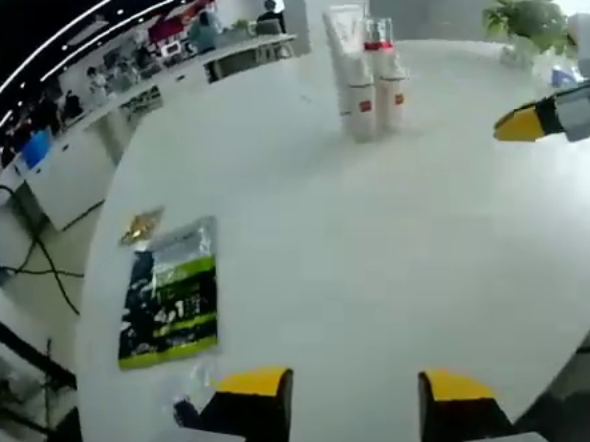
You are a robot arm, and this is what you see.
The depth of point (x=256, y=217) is 29.3 cm.
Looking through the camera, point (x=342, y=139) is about 37.8 cm away.
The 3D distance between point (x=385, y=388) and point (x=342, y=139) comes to 31.9 cm.
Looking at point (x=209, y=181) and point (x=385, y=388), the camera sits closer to point (x=385, y=388).
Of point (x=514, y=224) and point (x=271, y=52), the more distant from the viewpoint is point (x=271, y=52).
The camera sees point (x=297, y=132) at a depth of 42.3 cm.
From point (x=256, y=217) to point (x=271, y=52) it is 281.4 cm.
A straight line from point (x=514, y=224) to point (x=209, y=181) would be 36.9 cm long.
